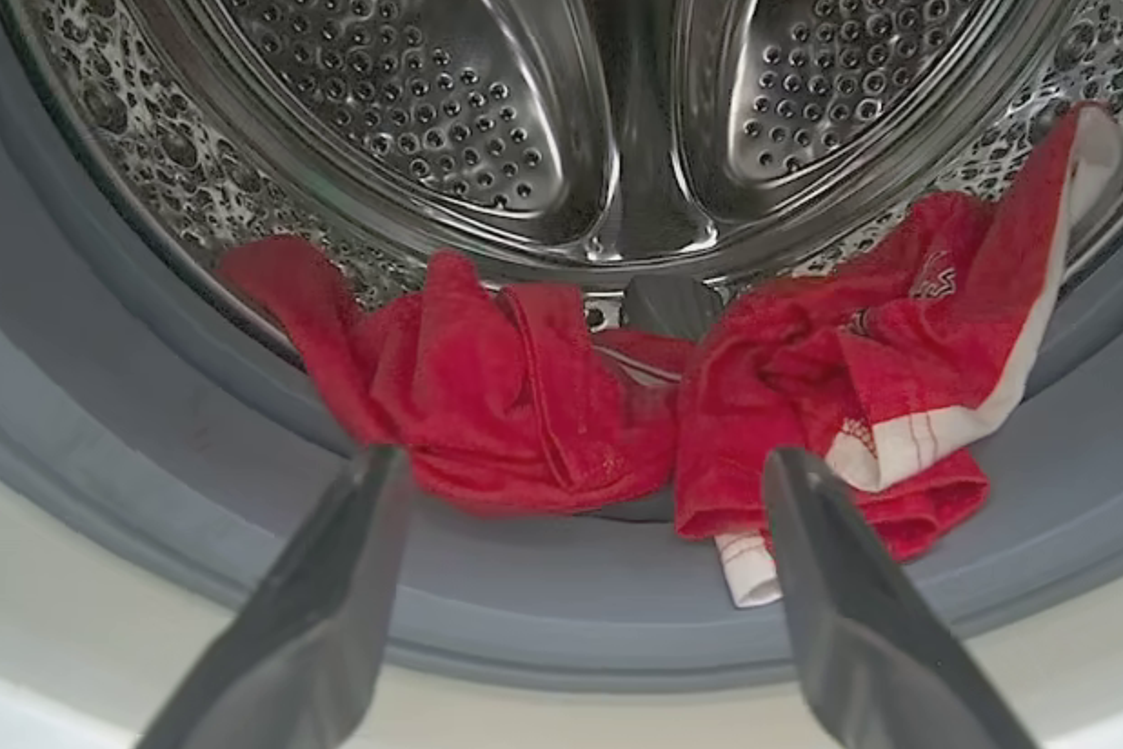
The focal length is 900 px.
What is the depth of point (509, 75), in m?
0.477
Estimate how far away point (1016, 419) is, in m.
0.238
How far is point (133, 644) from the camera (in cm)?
21.0
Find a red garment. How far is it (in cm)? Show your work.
Position in the image: (460, 375)
Endpoints: (287, 333), (674, 440)
Apparent size = √((674 - 287)² + (440 - 333)²) = 402 px
Actual size ≈ 11.8 cm
Depth = focal length × actual size / apparent size = 900 × 11.8 / 402 = 26.4 cm
